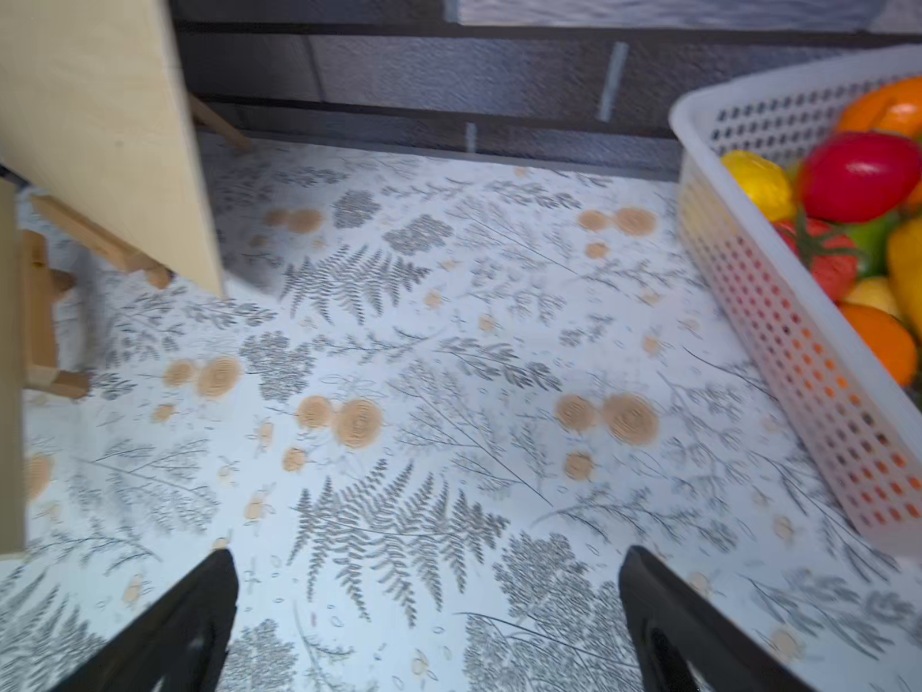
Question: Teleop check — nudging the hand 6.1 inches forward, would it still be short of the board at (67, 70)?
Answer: yes

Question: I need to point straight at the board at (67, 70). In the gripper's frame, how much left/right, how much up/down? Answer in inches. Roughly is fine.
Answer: 11 inches to the left, then 5 inches up

